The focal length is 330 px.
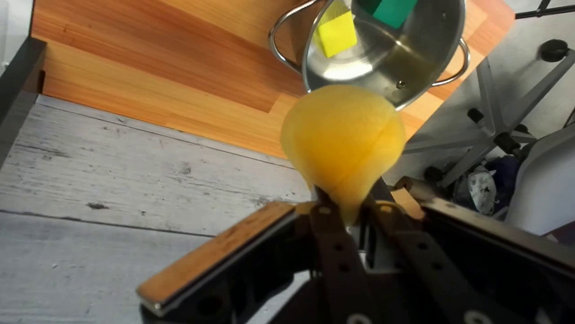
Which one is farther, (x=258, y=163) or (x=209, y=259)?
(x=258, y=163)

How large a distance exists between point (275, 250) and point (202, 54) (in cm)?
22.9

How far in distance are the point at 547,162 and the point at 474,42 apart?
607mm

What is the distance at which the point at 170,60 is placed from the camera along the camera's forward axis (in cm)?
28.7

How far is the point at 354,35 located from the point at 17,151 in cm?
26.9

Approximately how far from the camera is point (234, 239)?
0.105 metres

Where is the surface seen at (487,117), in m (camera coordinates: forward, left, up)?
(1.203, -0.728, 0.166)

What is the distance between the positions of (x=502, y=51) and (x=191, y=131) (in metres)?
1.322

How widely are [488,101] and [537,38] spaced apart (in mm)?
348

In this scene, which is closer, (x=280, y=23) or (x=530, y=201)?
(x=280, y=23)

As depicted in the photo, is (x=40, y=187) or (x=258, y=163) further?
(x=258, y=163)

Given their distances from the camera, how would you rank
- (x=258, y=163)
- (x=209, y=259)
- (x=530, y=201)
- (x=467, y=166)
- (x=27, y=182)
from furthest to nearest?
(x=467, y=166), (x=530, y=201), (x=258, y=163), (x=27, y=182), (x=209, y=259)

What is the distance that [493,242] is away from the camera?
0.103 meters

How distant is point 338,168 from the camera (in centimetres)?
14.0

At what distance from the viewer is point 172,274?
8.9cm

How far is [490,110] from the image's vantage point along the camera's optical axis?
1.168m

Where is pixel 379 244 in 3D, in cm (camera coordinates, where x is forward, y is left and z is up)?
(12.0, -3.4, -3.0)

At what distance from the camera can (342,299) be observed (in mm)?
74

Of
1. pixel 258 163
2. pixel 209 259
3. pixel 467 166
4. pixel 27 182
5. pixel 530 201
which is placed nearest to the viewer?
pixel 209 259

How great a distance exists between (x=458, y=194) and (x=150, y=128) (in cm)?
135.1

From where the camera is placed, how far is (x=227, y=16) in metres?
0.274

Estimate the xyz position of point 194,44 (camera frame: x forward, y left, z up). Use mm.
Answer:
(283, 79, 101)

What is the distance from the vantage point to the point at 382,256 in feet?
0.385
